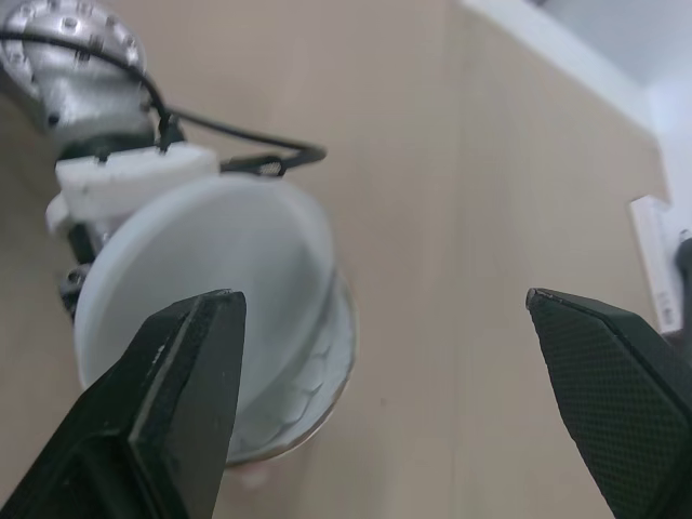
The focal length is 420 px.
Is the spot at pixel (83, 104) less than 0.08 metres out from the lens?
Nope.

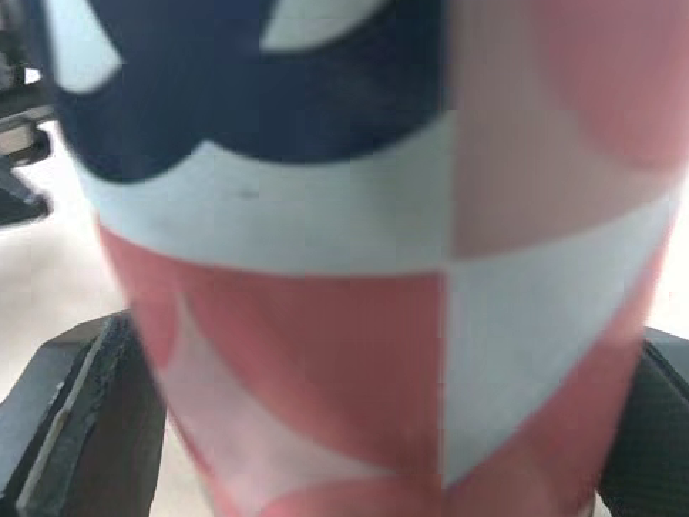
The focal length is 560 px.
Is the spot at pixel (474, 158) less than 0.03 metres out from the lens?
Nope.

